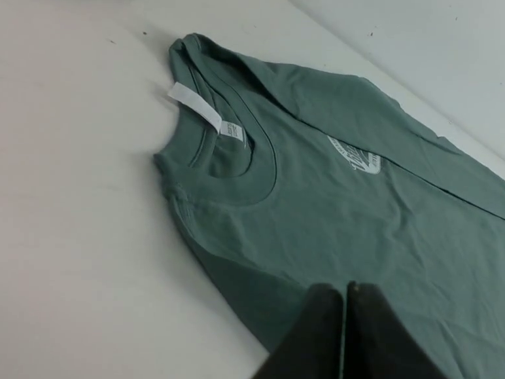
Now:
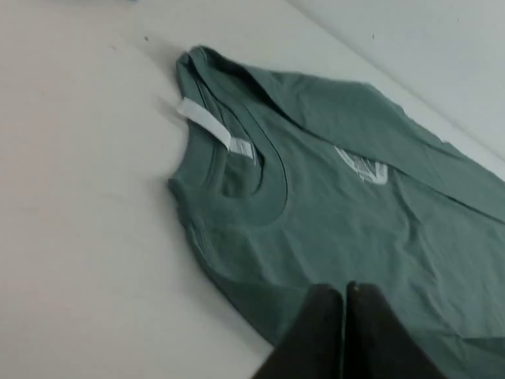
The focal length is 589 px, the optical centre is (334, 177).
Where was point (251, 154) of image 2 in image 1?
[241, 138]
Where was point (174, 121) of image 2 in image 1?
[165, 103]
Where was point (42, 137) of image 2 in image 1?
[35, 114]
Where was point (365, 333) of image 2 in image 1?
on the gripper
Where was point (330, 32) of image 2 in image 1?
[326, 26]
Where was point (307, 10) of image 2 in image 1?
[303, 3]
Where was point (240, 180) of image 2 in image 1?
[228, 161]
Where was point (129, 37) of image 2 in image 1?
[123, 23]
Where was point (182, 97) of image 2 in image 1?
[174, 81]
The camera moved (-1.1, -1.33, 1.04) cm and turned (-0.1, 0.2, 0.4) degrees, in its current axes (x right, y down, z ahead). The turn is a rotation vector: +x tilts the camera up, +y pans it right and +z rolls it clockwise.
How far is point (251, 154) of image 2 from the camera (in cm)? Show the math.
In image 1: (241, 138)
Lens distortion: small
Without the rotation = (241, 138) rotated by (0.1, -0.2, -0.4) degrees = (239, 138)
Parallax in y = 138 - 154 = -16 px
Pixels from centre = 138 - 177 = -39 px
Depth = (focal length × move down - pixels from centre × move ahead) / parallax = (589 × (-1.33) - (-39) × 1.04) / (-16) = (-783.37 - (-40.56)) / (-16) = -742.81 / (-16) = 46.4 cm
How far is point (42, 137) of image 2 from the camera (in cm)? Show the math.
In image 1: (35, 114)
Lens distortion: small
Without the rotation = (35, 114) rotated by (0.1, -0.2, -0.4) degrees = (32, 115)
Parallax in y = 115 - 137 = -22 px
Pixels from centre = 115 - 177 = -62 px
Depth = (focal length × move down - pixels from centre × move ahead) / parallax = (589 × (-1.33) - (-62) × 1.04) / (-22) = (-783.37 - (-64.48)) / (-22) = -718.89 / (-22) = 32.7 cm
